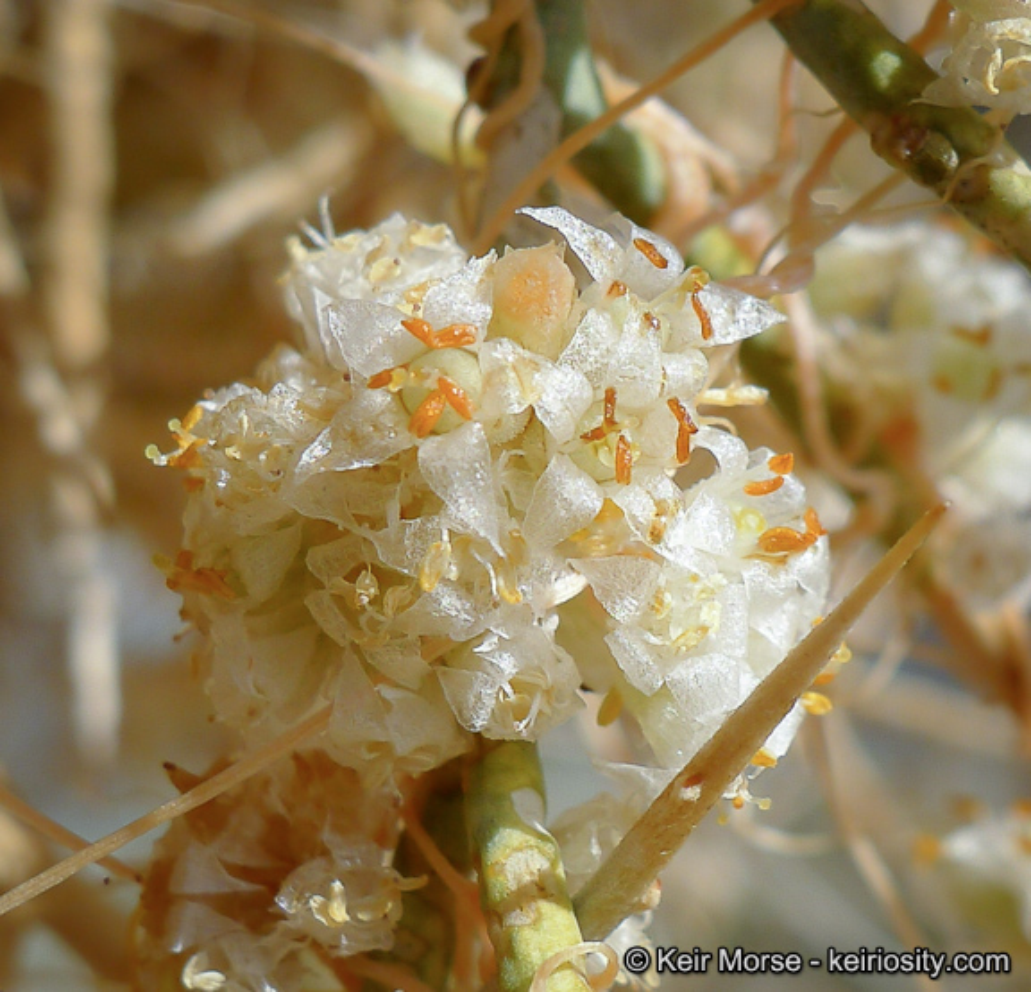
The wispy dry stalk seen at (729, 754) length?
Answer:
12 mm
How long would a straight line from the cream colored bud seen at (534, 299) to the translucent white petal seen at (464, 480) be?
Answer:
5 mm
How far does the camera sit from the cream colored bud seen at (534, 299)?
Answer:
43 mm
